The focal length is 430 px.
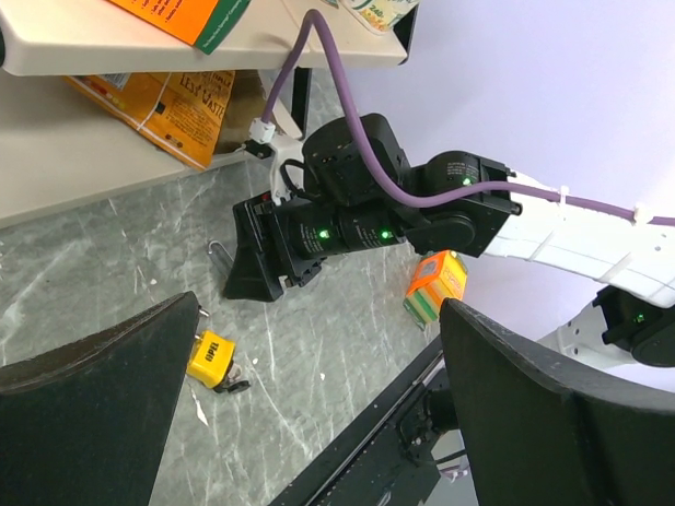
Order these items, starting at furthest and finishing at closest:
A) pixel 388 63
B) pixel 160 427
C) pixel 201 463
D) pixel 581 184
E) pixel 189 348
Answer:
1. pixel 581 184
2. pixel 388 63
3. pixel 201 463
4. pixel 189 348
5. pixel 160 427

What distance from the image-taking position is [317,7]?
40.2 cm

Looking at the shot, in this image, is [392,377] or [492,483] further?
[392,377]

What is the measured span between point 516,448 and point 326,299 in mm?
531

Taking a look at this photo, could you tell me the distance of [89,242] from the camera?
1.300 feet

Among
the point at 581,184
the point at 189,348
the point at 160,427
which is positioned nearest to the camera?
the point at 160,427

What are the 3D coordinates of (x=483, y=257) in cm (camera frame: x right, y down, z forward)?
(30.2, 0.9, 88.9)

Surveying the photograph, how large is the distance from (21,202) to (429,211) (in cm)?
32.9

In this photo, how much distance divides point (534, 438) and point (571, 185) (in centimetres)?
80.2

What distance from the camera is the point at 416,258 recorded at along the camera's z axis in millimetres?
861

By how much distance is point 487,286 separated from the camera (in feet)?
2.938

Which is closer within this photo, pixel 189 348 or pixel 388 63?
pixel 189 348

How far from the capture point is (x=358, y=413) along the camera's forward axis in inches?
22.65

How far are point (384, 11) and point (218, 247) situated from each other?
32.3 centimetres

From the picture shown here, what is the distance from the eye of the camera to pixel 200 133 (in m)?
0.466

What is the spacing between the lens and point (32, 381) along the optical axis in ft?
0.235

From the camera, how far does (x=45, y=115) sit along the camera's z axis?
15.03 inches

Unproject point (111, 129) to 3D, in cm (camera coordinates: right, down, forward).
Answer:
(-22.7, -12.4, 42.5)

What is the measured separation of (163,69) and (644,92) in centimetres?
74.5

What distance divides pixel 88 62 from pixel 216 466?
1.179 feet

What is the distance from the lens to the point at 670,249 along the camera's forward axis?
0.350 metres

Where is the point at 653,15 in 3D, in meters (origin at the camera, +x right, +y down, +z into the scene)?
(0.483, -0.363, 0.653)
